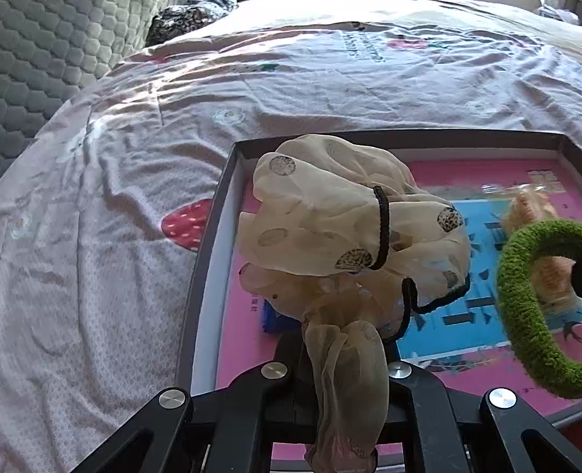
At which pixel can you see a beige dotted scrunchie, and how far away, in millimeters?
[345, 222], 81 millimeters

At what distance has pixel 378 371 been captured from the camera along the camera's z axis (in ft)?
0.24

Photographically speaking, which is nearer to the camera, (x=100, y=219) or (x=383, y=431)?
(x=383, y=431)

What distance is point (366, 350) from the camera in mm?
77

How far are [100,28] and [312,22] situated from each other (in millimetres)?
551

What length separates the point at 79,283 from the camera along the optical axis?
0.22 metres

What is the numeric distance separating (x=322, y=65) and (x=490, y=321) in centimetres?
38.2

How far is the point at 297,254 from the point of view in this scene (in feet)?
0.27

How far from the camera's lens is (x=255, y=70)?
0.42 meters

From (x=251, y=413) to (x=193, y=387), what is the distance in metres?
0.10

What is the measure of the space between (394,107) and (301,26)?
1.308 ft

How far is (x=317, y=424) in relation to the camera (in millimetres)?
73

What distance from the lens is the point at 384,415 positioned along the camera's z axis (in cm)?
6.9

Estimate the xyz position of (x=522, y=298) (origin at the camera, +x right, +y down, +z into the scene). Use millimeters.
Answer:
(86, 25, 102)

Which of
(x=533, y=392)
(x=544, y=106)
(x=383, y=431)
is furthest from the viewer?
(x=544, y=106)

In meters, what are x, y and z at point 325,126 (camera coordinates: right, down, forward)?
(0.030, -0.100, 0.292)

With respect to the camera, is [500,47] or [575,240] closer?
[575,240]

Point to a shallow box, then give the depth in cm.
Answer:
(208, 259), 19.4 cm

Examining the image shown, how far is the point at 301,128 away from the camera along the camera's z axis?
0.981 feet

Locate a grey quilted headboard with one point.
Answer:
(22, 12)
